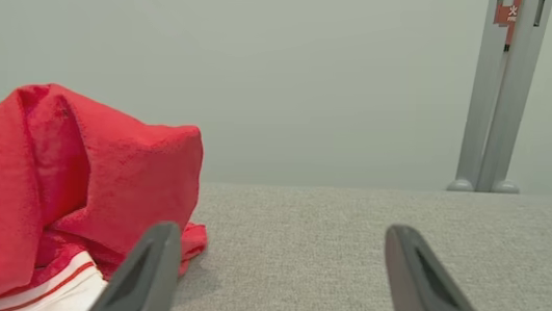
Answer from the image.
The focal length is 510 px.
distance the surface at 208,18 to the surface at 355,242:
44.5 cm
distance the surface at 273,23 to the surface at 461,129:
30.6 cm
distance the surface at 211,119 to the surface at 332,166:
19.7 cm
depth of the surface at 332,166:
78.5 cm
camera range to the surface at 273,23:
70.9 cm
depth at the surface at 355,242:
37.8 cm
